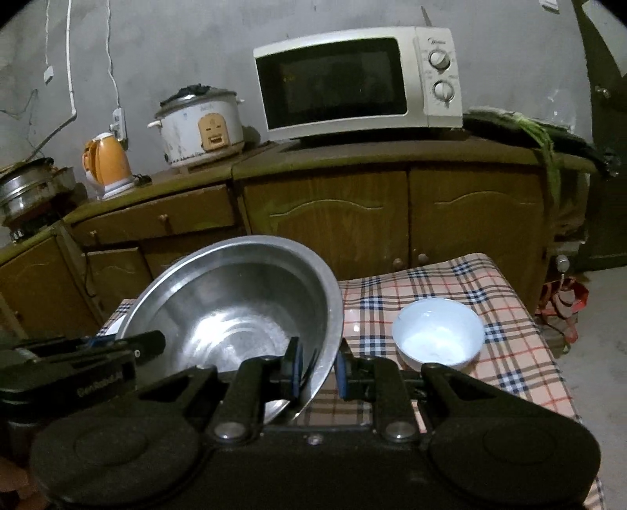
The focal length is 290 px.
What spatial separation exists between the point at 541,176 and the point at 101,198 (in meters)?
1.337

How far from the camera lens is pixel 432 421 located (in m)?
0.070

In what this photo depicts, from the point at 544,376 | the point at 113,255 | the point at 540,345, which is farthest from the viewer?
the point at 113,255

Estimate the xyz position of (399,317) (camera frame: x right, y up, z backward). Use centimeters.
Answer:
(12.0, -6.0, -39.8)

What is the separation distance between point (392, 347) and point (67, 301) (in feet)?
4.002

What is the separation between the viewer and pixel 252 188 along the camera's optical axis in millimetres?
637

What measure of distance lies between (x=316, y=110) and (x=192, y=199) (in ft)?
1.190

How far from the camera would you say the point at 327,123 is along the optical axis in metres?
0.603

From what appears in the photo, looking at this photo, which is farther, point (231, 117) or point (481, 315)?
point (231, 117)

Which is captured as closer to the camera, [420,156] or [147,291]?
[147,291]

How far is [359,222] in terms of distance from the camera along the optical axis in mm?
636

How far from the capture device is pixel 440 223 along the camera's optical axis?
600 mm

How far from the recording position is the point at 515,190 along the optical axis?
51.9 centimetres

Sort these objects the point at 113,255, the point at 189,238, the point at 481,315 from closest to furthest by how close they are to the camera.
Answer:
the point at 481,315
the point at 189,238
the point at 113,255

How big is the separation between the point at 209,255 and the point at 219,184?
1.610ft

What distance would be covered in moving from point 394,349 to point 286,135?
0.525 meters

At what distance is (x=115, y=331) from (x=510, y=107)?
4.552 feet

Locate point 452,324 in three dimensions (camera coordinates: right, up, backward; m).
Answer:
(0.202, -0.072, -0.391)

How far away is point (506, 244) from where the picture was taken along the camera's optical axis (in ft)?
1.928

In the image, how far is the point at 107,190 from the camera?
81.8 cm

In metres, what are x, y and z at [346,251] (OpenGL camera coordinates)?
(0.074, 0.055, -0.679)

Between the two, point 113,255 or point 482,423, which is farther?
point 113,255

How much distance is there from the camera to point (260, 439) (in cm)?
5.3
